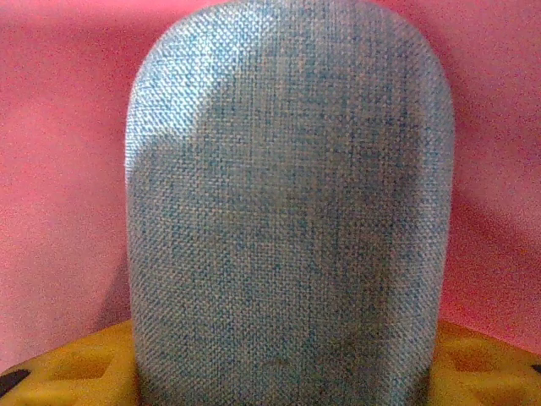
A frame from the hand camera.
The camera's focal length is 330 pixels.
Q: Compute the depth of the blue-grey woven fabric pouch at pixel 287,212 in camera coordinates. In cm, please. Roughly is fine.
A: 6cm
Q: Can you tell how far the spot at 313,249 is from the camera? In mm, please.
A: 59mm
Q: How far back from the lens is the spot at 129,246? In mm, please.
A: 66mm
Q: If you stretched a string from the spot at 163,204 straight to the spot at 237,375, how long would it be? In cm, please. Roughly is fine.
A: 3cm
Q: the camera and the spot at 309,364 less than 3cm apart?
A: no
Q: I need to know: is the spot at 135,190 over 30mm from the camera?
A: yes
